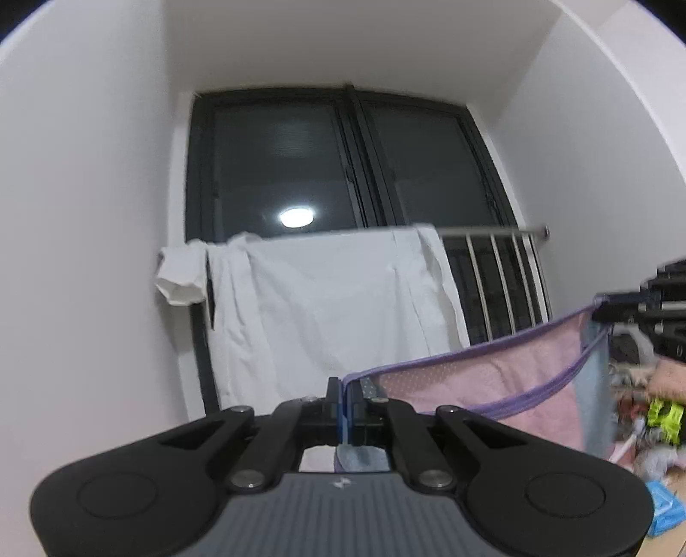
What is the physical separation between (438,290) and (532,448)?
970 mm

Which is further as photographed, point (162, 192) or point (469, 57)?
point (469, 57)

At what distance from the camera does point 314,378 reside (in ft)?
2.786

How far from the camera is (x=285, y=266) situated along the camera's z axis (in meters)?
0.883

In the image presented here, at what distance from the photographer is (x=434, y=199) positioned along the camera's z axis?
4.042 feet

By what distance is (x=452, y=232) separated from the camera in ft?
3.624

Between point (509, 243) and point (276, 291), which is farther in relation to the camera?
point (509, 243)

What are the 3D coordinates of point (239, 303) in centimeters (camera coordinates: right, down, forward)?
(-27.2, -1.4, 81.9)

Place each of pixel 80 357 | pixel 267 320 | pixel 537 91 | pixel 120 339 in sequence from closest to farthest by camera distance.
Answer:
1. pixel 80 357
2. pixel 120 339
3. pixel 267 320
4. pixel 537 91

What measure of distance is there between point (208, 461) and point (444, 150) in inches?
61.84

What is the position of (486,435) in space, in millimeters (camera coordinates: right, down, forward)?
(40, 35, 77)

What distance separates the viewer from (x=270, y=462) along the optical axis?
0.064 m

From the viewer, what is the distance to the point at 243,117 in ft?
3.686

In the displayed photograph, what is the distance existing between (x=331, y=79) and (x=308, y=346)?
118.3cm

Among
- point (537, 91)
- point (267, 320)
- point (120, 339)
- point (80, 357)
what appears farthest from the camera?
point (537, 91)

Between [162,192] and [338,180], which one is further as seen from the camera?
[338,180]

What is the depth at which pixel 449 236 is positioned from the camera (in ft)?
3.644

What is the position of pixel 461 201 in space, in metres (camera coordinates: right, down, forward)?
(0.528, -0.471, 1.272)

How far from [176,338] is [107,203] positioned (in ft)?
1.701

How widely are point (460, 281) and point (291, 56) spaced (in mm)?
1142

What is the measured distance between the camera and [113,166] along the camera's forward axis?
513 mm

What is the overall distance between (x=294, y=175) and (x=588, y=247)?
1.223m

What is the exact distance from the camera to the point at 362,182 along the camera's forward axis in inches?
45.68
